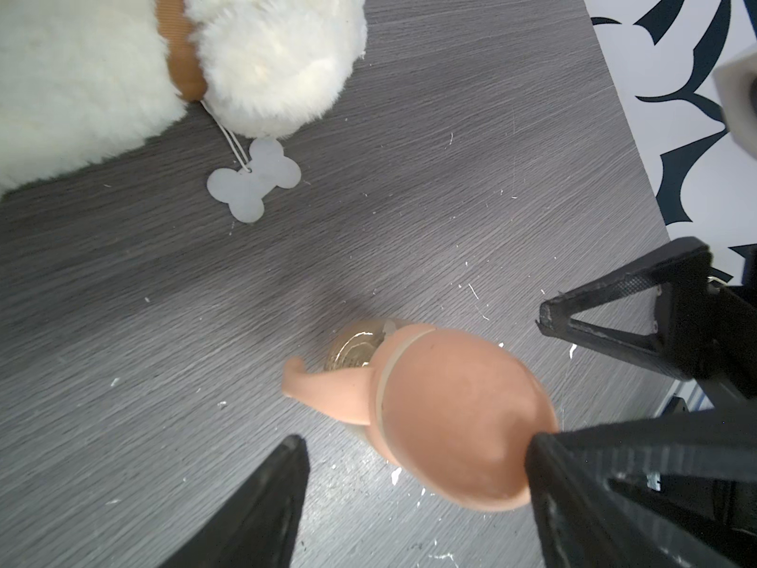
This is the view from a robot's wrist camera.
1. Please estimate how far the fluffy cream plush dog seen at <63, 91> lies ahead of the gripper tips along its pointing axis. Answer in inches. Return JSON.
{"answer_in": 3}
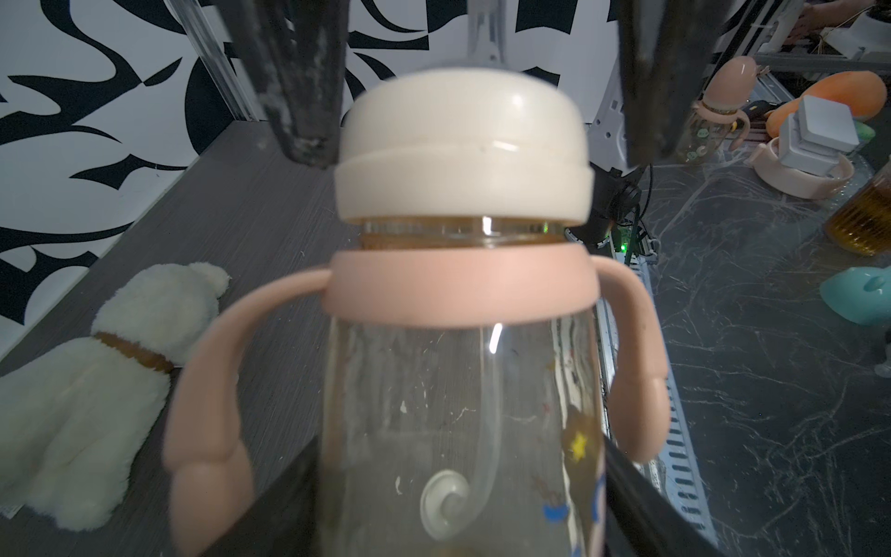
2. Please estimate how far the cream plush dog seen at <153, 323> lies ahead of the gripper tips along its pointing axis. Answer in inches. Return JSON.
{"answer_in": 8}
